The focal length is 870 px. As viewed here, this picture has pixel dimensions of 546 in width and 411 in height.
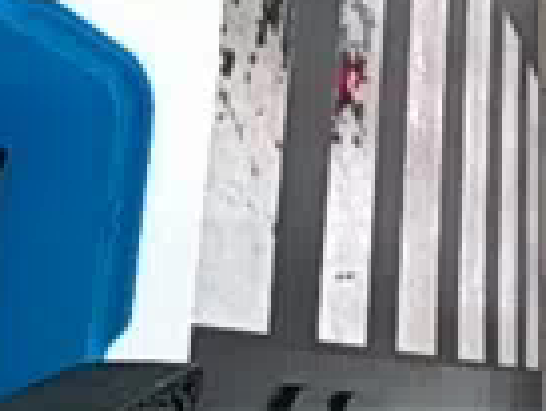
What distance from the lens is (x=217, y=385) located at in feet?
7.169

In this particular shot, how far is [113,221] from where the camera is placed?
1.349 feet

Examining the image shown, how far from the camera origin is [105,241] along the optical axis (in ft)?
1.342

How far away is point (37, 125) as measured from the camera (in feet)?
1.369

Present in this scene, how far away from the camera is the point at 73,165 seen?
0.416 m
